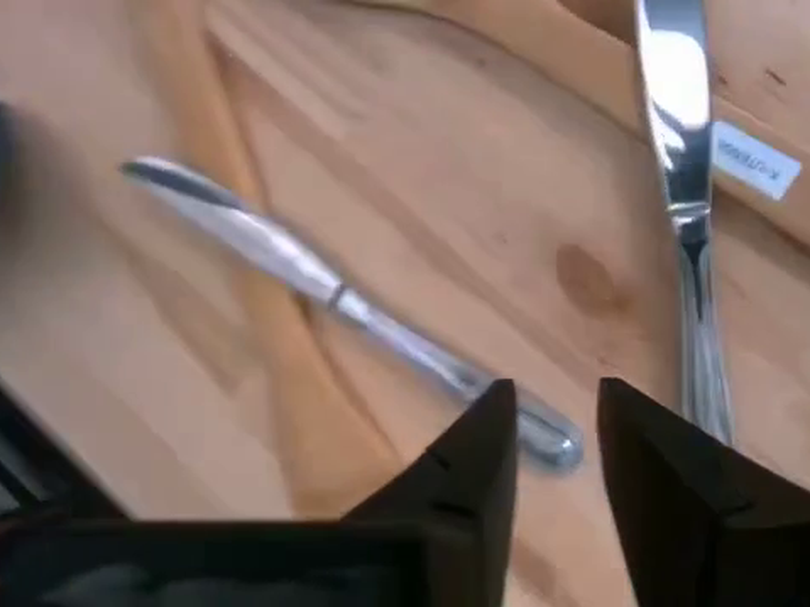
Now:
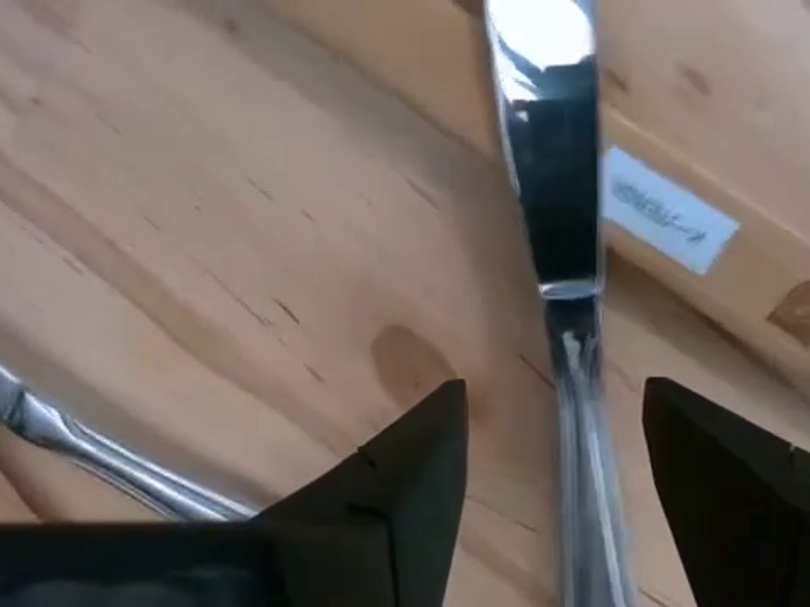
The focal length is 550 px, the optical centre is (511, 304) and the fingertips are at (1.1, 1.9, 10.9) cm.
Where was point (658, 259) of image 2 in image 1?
[748, 191]
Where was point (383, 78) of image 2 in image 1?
[574, 89]
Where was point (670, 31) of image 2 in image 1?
[756, 45]
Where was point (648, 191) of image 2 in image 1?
[741, 147]
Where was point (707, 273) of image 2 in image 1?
[781, 199]
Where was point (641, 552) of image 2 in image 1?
[738, 396]
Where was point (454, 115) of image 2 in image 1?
[618, 111]
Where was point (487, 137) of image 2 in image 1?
[638, 122]
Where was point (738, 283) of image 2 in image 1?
[803, 205]
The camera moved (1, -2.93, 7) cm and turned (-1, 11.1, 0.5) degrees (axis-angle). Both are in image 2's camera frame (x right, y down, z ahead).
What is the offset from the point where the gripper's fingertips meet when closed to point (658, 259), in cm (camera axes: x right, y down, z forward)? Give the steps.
In image 1: (748, 191)
Lens distortion: small
With the camera's turn undone = (748, 191) rotated by (1, -11.1, -0.5) degrees = (630, 187)
Disparity in y = 187 - 259 = -72 px
Pixels from centre = 187 - 304 = -117 px
Depth = (focal length * move down - pixels from centre * move ahead) / disparity = (550 * (-2.93) - (-117) * 7) / (-72) = (-1611.5 - (-819)) / (-72) = -792.5 / (-72) = 11.0 cm
Right of the camera = (x - centre x) * depth / focal length = (658 - 511) * 11.0 / 550 = 2.9 cm
Down from the camera = (y - centre y) * depth / focal length = (259 - 304) * 11.0 / 550 = -0.9 cm
Offset = (right, down, depth) - fingertips = (2.9, -0.9, 11.0) - (1.1, 1.9, 10.9) = (1.8, -2.8, 0.1) cm
Is that point where the fingertips would close? no
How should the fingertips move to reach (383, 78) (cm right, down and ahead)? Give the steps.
In image 1: (574, 89)
Lens distortion: small
With the camera's turn undone = (574, 89) rotated by (1, -11.1, -0.5) degrees = (465, 78)
Disparity in x = 465 - 383 = 82 px
Pixels from centre = 465 - 511 = -46 px
Depth = (focal length * move right - pixels from centre * move ahead) / disparity = (550 * 1 - (-46) * 7) / 82 = (550 - (-322)) / 82 = 872 / 82 = 10.6 cm
Right of the camera = (x - centre x) * depth / focal length = (383 - 511) * 10.6 / 550 = -2.5 cm
Down from the camera = (y - centre y) * depth / focal length = (78 - 304) * 10.6 / 550 = -4.4 cm
Offset = (right, down, depth) - fingertips = (-2.5, -4.4, 10.6) - (1.1, 1.9, 10.9) = (-3.6, -6.3, -0.3) cm
Is that point where the fingertips would close? no
